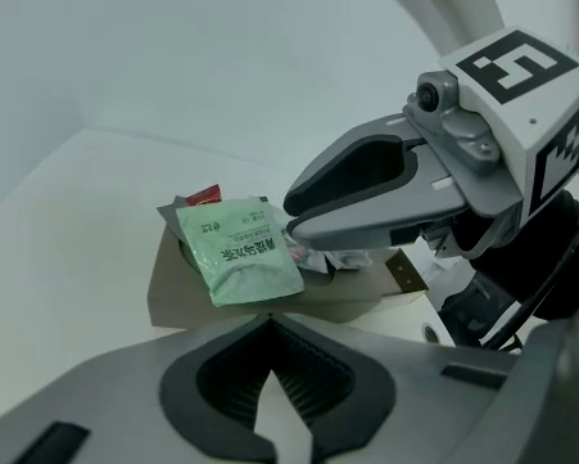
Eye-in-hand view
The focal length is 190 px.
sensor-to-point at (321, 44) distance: 32 centimeters
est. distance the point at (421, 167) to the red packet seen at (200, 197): 19 centimeters
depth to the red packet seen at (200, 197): 18 centimeters
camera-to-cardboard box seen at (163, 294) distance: 11 centimeters
